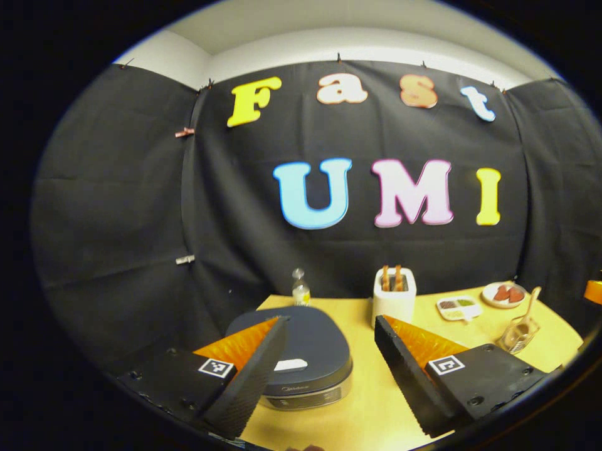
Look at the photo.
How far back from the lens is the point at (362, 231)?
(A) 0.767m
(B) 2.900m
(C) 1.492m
(A)
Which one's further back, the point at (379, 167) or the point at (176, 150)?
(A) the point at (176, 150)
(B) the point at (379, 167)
(A)
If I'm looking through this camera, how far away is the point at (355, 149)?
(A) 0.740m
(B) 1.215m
(A)
